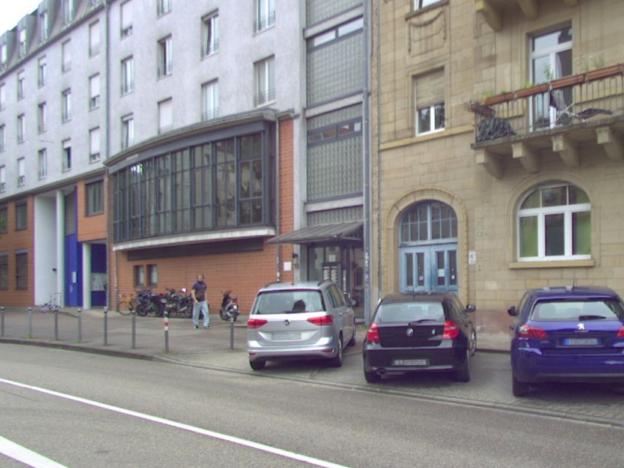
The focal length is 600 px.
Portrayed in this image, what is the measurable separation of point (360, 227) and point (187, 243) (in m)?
8.77

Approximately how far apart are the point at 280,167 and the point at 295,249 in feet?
9.80

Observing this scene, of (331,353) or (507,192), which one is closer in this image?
(331,353)

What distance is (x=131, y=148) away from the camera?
28182mm

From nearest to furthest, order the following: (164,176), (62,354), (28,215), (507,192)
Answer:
(507,192), (62,354), (164,176), (28,215)

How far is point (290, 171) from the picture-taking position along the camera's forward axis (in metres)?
21.7

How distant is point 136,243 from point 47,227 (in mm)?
15539

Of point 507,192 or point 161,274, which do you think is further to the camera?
point 161,274

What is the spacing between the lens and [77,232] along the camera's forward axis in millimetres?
35416

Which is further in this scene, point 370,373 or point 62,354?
point 62,354

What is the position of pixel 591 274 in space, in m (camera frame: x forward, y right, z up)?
(12.87, 6.32, -0.86)

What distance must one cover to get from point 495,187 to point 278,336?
7206mm

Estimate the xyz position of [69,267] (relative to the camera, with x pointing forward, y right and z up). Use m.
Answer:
(37.27, -14.04, -1.99)

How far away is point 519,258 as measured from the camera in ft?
47.5

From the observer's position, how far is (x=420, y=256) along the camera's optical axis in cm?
1747

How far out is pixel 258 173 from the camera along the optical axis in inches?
1078

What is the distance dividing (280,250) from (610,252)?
12.0 metres

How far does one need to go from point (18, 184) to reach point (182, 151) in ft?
72.9

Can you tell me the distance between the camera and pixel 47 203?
1606 inches

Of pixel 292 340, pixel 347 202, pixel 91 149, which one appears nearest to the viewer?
pixel 292 340

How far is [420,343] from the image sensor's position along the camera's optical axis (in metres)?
8.78

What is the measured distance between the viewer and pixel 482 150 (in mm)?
14169

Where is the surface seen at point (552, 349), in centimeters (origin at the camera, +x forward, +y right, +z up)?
(725, 306, -143)
